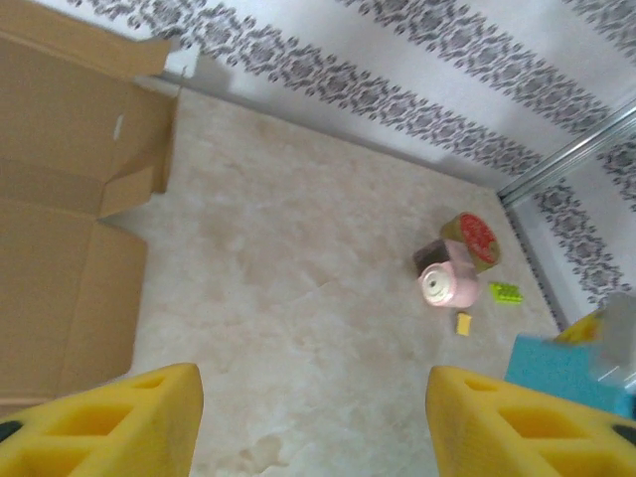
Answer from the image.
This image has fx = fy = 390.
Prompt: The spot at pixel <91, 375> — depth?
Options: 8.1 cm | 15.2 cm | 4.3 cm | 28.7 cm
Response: 28.7 cm

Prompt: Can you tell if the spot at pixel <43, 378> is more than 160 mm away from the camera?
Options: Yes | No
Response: Yes

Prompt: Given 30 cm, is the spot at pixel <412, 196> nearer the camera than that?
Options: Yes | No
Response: No

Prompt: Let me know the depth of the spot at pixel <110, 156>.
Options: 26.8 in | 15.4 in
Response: 15.4 in

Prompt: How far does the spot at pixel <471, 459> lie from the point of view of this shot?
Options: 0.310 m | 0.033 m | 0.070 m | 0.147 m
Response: 0.070 m

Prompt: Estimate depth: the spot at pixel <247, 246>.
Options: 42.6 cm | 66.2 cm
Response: 42.6 cm

